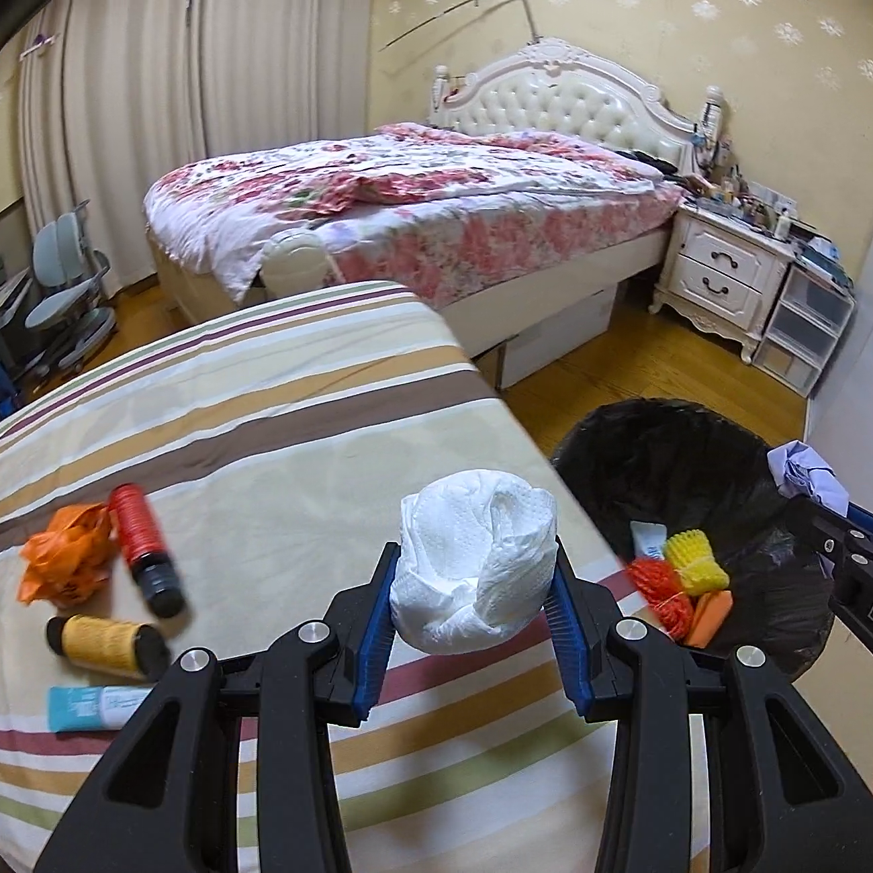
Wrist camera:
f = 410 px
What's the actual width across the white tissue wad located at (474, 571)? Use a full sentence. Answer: To fit around the white tissue wad located at (474, 571), the fingers should spread 3.8 cm.
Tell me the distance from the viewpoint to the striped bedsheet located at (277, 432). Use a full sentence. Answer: Measured from the camera, the striped bedsheet located at (277, 432) is 21.0 cm away.
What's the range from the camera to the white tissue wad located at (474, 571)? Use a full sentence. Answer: Looking through the camera, the white tissue wad located at (474, 571) is about 9.4 cm away.
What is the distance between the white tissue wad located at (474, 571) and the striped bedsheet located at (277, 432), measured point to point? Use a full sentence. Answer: Measured in 3D, the distance from the white tissue wad located at (474, 571) to the striped bedsheet located at (277, 432) is 16.3 cm.
